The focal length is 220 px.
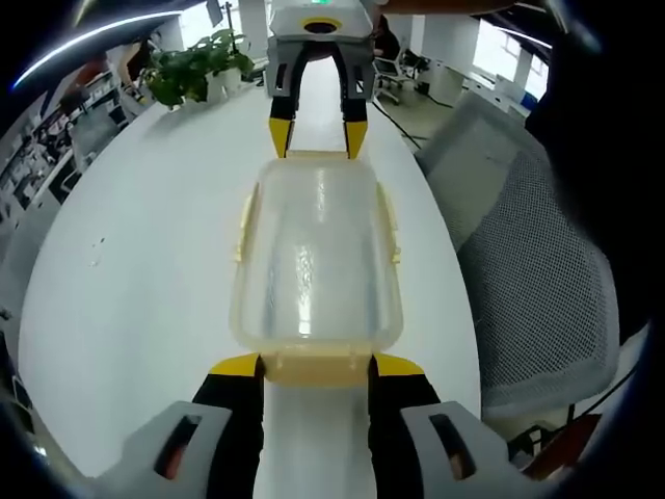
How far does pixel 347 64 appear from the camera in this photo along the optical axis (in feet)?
0.47

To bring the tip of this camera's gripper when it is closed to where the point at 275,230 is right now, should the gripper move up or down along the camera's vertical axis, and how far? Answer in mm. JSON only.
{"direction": "up", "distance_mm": 69}

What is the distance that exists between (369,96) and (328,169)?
8.5 centimetres

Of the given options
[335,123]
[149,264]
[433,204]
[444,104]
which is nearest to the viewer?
[149,264]

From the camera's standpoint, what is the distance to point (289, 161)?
0.20 metres

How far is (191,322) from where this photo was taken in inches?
7.71

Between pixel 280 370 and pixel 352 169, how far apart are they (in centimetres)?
18.7

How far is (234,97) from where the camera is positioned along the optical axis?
0.57 meters

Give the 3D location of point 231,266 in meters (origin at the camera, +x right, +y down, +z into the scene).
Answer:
(-0.107, 0.017, 0.232)

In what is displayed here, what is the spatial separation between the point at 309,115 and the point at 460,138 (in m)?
0.33

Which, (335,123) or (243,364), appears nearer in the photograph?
(243,364)

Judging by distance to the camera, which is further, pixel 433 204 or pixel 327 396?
pixel 433 204

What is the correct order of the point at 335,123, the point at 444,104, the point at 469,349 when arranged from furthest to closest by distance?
1. the point at 444,104
2. the point at 335,123
3. the point at 469,349

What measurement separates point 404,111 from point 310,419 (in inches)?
124.86

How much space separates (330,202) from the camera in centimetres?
20.4

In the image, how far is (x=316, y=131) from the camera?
1.297 ft

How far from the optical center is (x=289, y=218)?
0.644 ft

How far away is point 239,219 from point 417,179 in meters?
0.28

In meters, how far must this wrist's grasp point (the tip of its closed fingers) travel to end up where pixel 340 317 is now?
0.05

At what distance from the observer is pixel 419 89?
3.02 meters

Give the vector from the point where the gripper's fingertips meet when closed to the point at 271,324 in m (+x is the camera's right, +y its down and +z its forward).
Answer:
(-0.040, 0.007, 0.038)

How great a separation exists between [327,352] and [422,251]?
189mm

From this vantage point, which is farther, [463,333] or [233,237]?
[233,237]

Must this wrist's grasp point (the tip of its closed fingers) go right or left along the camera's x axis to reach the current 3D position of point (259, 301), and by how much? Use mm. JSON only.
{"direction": "left", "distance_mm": 51}

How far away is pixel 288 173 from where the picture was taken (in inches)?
7.90

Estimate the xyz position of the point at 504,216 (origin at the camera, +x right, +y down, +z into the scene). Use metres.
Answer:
(0.235, -0.046, 0.216)

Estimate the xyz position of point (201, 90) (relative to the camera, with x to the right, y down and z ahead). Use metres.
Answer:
(-0.398, -0.511, 0.476)
